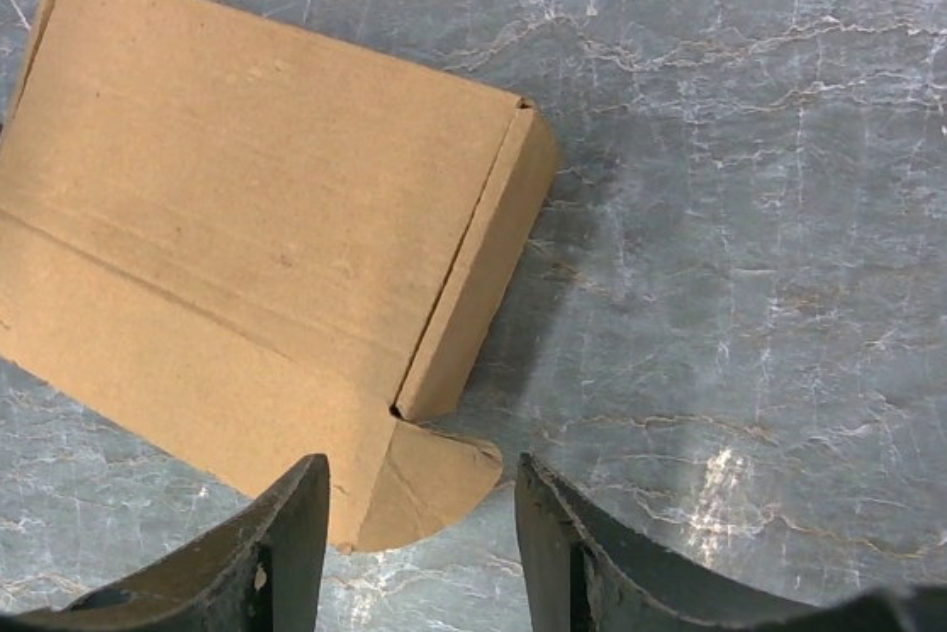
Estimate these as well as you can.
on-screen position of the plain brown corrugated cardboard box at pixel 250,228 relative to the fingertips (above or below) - Above
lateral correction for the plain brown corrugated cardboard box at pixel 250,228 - Left 5 cm
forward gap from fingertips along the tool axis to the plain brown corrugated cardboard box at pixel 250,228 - 9 cm
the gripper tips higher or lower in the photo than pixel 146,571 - Higher
